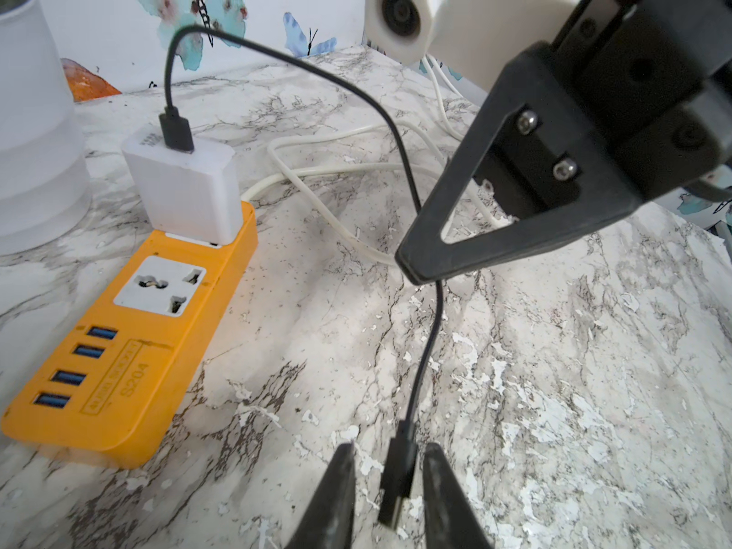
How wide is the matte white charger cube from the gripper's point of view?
0.058 meters.
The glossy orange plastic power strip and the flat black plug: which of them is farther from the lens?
The glossy orange plastic power strip.
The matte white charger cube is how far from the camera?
0.170 meters.
